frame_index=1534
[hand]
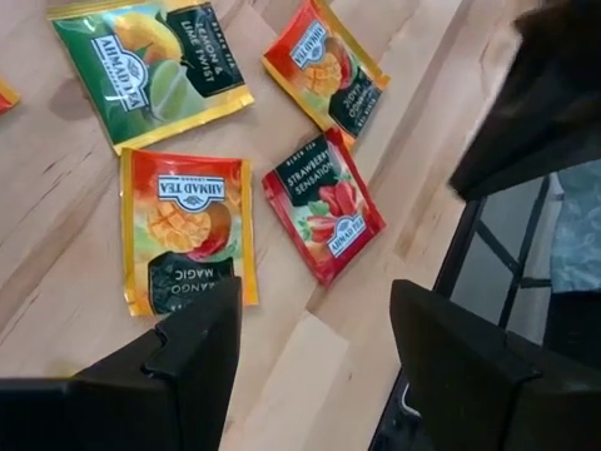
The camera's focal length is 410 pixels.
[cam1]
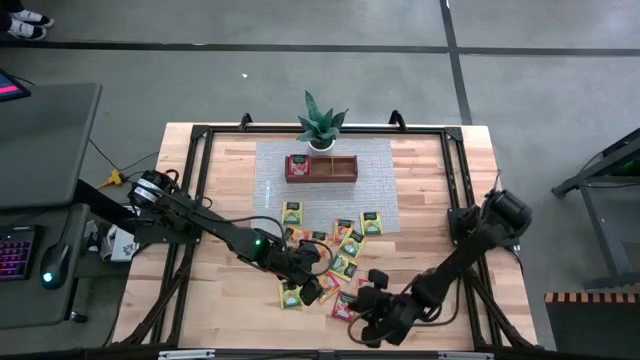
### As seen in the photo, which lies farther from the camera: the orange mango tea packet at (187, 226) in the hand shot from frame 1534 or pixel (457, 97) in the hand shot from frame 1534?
pixel (457, 97) in the hand shot from frame 1534

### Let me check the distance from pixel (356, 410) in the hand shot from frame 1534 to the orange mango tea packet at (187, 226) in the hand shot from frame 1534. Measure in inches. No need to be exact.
6 inches

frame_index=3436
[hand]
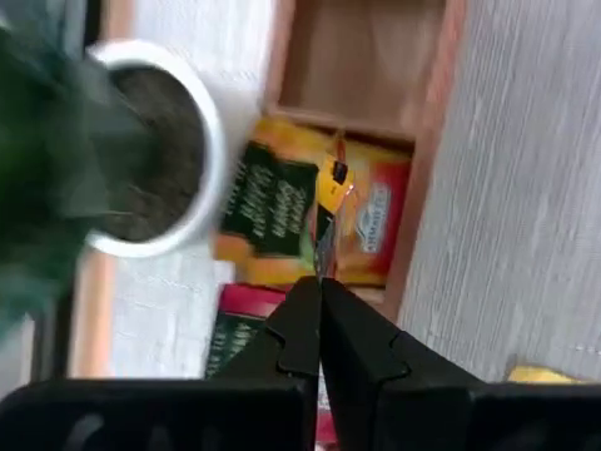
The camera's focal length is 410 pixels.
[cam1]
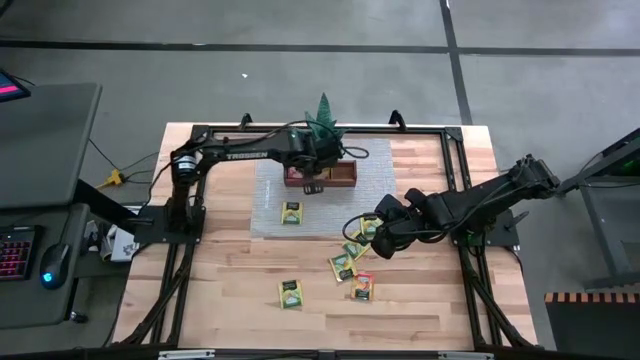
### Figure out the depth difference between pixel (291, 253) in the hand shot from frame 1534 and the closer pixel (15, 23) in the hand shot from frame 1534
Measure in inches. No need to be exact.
3 inches

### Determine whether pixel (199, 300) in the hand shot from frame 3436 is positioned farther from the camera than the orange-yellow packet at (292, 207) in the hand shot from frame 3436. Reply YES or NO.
YES

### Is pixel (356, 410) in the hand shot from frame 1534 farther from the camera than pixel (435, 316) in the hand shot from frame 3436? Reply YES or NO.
YES

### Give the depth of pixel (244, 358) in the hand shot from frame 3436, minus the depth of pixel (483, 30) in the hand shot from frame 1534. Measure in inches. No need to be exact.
-12 inches

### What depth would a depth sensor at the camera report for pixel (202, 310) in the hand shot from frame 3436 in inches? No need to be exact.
10 inches

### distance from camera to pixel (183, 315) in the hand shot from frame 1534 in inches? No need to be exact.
3 inches

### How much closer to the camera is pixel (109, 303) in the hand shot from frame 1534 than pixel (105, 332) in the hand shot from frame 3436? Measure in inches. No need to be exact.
4 inches

